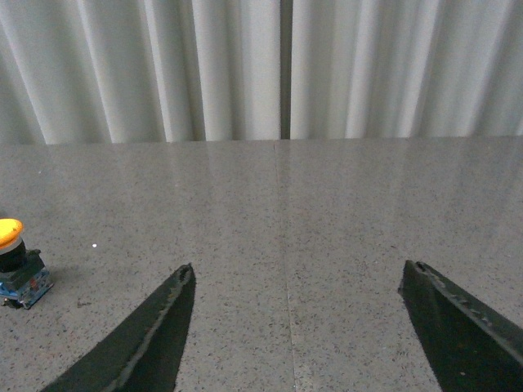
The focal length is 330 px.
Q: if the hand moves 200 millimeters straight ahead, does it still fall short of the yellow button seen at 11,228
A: No
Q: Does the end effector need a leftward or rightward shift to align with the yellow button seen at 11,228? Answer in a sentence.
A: The side of the gripper that the yellow button seen at 11,228 is on is the left.
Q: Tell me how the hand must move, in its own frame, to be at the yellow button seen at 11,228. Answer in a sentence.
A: The TCP reaches the yellow button seen at 11,228 after a tool-frame translation of 215 millimeters to the left, 84 millimeters down and 142 millimeters forward.
